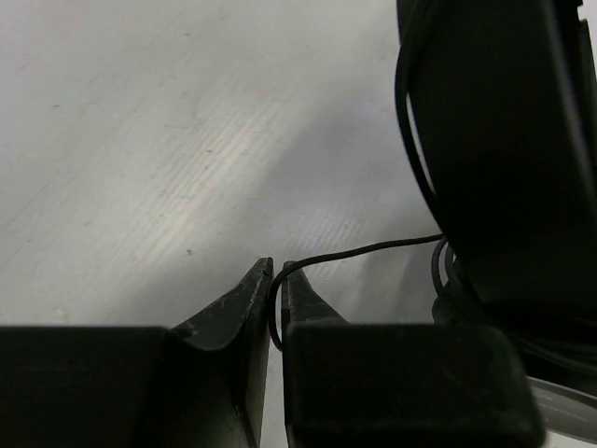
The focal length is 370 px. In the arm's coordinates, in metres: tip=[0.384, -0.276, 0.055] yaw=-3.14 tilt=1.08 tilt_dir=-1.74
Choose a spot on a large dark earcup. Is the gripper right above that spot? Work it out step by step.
Large dark earcup: at (508, 149)
Spot straight below the gripper: (259, 272)
Offset right in the picture: about 0.015 m
Offset up in the picture: about 0.015 m
Picture right, in the arm's axes = (cos(yaw), sin(yaw)) = (cos(-3.14), sin(-3.14)) = (-1.000, -0.002)
Picture up, in the arm's axes = (-sin(yaw), cos(yaw)) = (0.002, -1.000)
Move = offset right * picture right + offset up * picture up = 0.015 * (-1.000, -0.002) + 0.015 * (0.002, -1.000) = (-0.015, -0.015) m
New position = tip + move = (0.384, -0.276) + (-0.015, -0.015) = (0.369, -0.291) m
Distance to move = sqrt((-0.015)^2 + (-0.015)^2) = 0.021 m
Lined up (within 0.02 m)? 0.021 >= 0.02, so no
